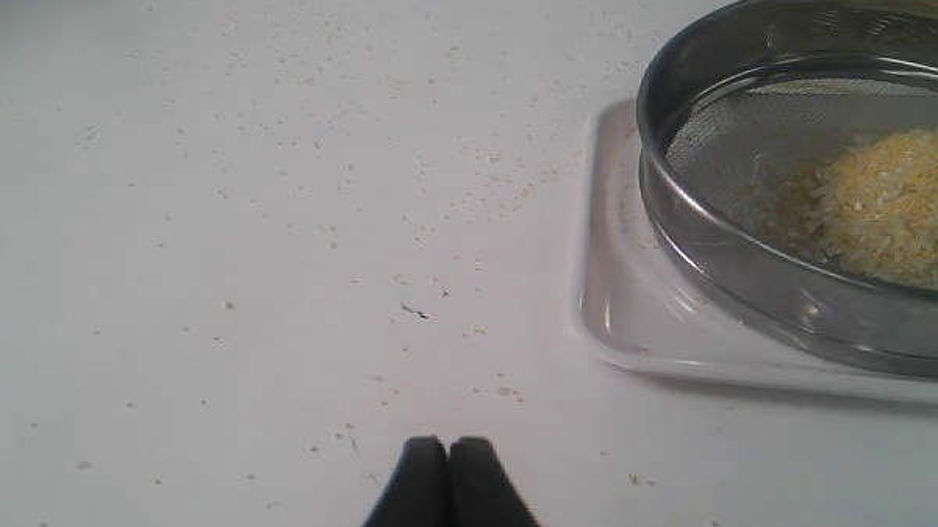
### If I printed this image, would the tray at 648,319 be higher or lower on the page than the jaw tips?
higher

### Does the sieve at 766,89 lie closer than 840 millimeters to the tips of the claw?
yes

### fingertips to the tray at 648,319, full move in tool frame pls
85 millimeters right, 50 millimeters down, 189 millimeters forward

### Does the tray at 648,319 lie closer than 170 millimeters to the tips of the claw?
no

